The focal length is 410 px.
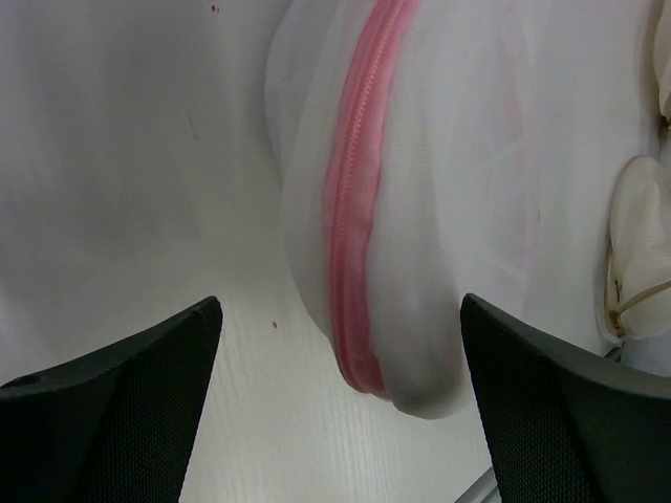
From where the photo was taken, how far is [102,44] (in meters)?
0.14

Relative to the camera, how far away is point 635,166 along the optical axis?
44.2 centimetres

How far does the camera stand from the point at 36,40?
0.411 feet

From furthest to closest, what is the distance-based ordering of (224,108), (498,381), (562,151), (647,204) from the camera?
(647,204)
(562,151)
(224,108)
(498,381)

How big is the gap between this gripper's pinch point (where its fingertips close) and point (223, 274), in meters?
0.06

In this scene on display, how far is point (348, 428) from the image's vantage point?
0.24 m

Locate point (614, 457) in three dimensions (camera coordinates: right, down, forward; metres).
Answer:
(0.044, 0.033, 0.065)

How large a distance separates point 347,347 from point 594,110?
38.4 centimetres

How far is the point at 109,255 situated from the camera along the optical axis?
147mm

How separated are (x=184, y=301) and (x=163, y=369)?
69 millimetres

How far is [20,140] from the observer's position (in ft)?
0.41

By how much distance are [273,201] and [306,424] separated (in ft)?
0.39

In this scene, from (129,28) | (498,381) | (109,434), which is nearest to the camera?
(109,434)

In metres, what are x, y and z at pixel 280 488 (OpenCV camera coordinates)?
(-0.032, 0.123, 0.213)

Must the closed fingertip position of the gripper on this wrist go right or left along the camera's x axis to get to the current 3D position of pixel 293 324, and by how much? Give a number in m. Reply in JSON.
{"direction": "left", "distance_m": 0.022}

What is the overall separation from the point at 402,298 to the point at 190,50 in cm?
12.1

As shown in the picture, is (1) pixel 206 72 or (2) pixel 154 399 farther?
(1) pixel 206 72

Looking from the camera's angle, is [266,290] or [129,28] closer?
[129,28]

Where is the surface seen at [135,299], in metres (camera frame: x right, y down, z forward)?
(-0.078, 0.017, 0.155)

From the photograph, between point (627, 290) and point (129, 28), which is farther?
point (627, 290)

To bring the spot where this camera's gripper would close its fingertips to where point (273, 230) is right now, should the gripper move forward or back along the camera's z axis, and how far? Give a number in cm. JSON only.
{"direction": "forward", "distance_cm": 3.9}

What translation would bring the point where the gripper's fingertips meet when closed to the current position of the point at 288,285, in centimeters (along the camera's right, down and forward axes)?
(-2.4, -0.3, 4.9)

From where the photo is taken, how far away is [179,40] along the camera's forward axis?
15.0cm

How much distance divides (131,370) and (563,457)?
90mm

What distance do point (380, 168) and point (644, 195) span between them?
43.2 cm

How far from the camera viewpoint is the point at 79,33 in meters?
0.13

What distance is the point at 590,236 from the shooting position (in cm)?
41.3
